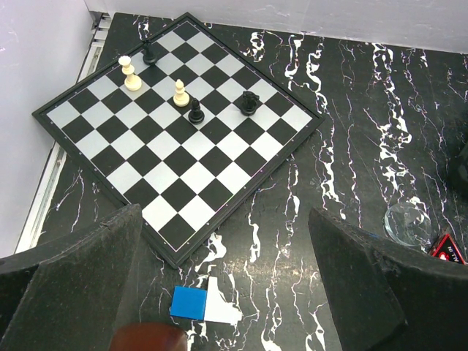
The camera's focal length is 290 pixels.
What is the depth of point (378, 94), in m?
0.498
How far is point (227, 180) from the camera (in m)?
0.400
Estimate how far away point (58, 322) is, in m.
0.078
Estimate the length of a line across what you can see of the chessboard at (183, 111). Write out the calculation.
Real span ≈ 30.9 cm
Edges: (104, 191), (240, 55)
Span in the image = √((240 - 104)² + (191 - 55)²) = 192 px
